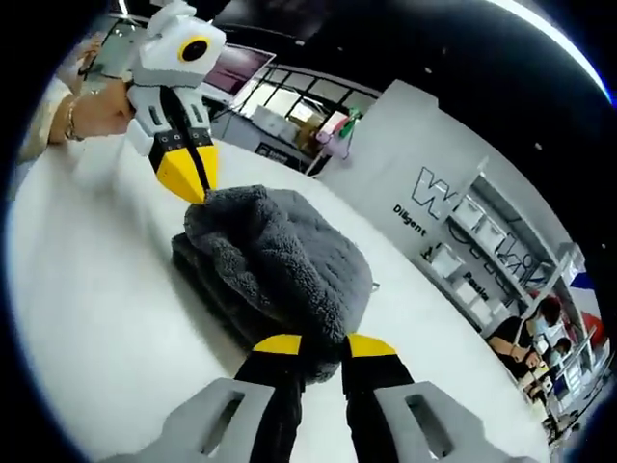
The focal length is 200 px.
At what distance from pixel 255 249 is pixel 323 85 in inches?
186.15

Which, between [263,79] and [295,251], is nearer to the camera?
[295,251]

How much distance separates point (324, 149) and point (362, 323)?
242.2cm

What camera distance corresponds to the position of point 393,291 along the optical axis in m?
0.454

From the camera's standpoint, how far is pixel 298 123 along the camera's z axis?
2.698m

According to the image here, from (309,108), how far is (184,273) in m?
4.490

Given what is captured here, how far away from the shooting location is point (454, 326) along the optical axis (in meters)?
0.555

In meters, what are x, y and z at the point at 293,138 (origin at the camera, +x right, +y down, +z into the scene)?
(-0.378, -1.462, 2.645)

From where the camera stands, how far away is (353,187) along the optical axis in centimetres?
271.8

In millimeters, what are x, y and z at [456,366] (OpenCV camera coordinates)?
(309, 284, 319)

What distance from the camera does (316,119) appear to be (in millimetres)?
3603

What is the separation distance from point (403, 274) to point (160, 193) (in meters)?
0.690

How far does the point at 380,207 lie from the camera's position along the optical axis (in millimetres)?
2634

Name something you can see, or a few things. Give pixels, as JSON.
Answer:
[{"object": "bracelet", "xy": [71, 119]}]

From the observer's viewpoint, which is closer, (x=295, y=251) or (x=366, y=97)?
(x=295, y=251)

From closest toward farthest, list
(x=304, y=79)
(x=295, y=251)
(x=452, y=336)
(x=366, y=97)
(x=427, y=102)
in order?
(x=295, y=251) → (x=452, y=336) → (x=427, y=102) → (x=366, y=97) → (x=304, y=79)

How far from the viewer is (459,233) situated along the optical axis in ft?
7.064

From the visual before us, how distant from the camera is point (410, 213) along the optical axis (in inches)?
97.45
